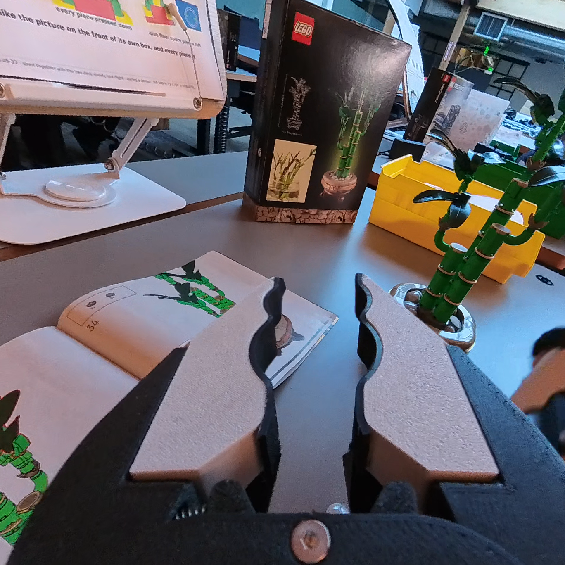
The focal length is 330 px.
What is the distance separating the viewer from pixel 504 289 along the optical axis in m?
0.52

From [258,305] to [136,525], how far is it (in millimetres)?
69

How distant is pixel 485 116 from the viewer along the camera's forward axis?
4.535ft

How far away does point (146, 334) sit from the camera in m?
0.27

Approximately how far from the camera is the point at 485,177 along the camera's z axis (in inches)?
32.41

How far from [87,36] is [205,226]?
211 millimetres

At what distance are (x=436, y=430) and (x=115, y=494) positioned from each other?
0.06 metres

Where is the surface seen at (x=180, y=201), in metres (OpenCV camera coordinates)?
(-0.144, -0.114, 0.515)

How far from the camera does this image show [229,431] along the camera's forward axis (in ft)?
0.23

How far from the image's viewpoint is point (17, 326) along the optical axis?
0.28 metres

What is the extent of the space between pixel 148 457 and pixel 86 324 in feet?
0.81

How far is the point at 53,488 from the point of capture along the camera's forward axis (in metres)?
0.06

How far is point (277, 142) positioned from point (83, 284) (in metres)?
0.29

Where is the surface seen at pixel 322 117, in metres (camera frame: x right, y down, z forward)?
(0.057, -0.222, 0.469)

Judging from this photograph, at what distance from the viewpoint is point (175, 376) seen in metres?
0.09

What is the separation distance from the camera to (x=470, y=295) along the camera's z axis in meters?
0.48

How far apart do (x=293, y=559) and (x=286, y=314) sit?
31.0 cm

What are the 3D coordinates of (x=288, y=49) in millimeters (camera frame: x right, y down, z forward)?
(10, -267, 411)
